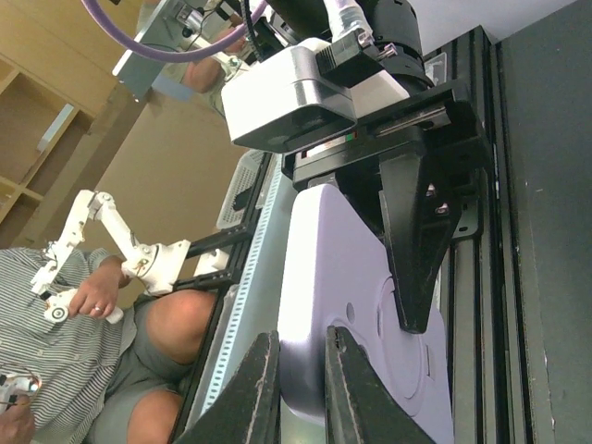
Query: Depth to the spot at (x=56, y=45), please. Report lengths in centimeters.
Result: 298.5 centimeters or so.
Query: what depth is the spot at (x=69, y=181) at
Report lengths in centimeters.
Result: Estimated at 307.7 centimeters.
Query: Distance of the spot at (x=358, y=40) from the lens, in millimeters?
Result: Close to 122 millimeters.
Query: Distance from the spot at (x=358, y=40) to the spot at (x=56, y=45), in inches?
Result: Close to 148.1 inches.
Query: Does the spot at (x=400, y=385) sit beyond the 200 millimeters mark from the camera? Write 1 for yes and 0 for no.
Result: 0
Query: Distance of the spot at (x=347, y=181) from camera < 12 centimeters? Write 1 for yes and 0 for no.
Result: 0
